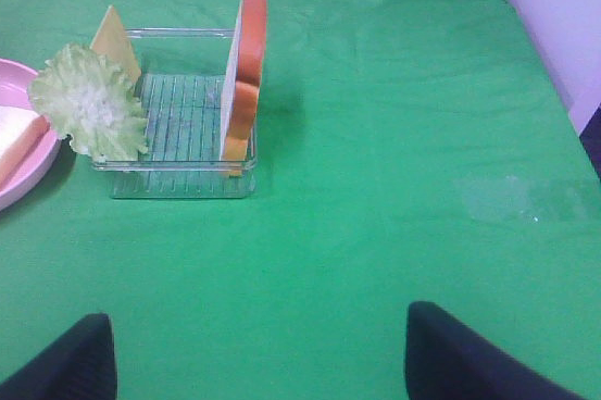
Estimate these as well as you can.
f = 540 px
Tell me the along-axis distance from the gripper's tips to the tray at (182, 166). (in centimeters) 31.7
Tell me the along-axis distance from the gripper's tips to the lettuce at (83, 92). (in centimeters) 34.9
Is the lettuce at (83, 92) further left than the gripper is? yes
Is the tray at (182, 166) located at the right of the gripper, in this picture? no
